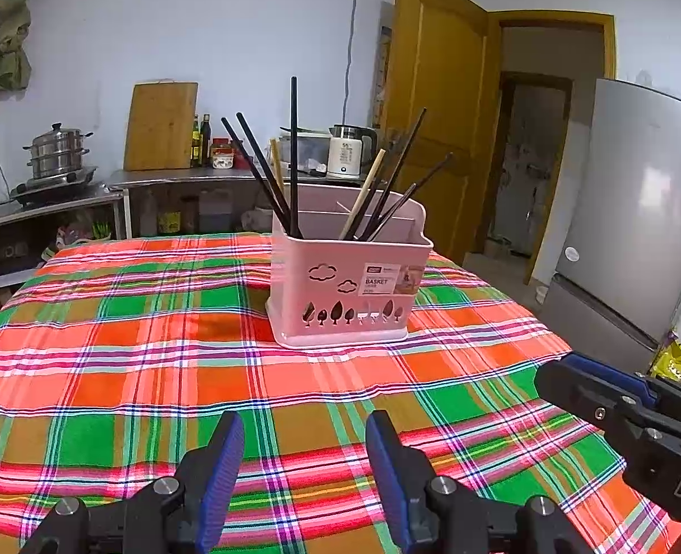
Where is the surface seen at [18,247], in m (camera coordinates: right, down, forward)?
(-1.303, -0.192, 0.948)

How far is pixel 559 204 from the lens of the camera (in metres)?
2.550

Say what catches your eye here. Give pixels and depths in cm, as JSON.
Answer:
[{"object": "plaid tablecloth", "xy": [144, 364], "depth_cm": 25.7}]

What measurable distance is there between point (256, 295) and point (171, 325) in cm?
10.8

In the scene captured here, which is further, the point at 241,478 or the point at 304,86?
the point at 304,86

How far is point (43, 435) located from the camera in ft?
0.530

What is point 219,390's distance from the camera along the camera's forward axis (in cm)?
25.1

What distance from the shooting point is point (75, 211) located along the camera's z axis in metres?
1.035

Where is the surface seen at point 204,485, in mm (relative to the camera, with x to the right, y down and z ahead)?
(-34, 51, 70)

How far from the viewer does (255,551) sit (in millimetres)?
139

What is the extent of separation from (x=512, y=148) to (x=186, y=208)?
3354 mm

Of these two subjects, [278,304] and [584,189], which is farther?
[584,189]

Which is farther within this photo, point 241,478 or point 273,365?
point 273,365

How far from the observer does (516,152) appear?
3.331 metres

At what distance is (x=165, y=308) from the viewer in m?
0.338

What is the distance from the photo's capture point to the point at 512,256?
12.103 feet

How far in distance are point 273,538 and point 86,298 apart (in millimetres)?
351

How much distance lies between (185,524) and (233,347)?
0.837ft
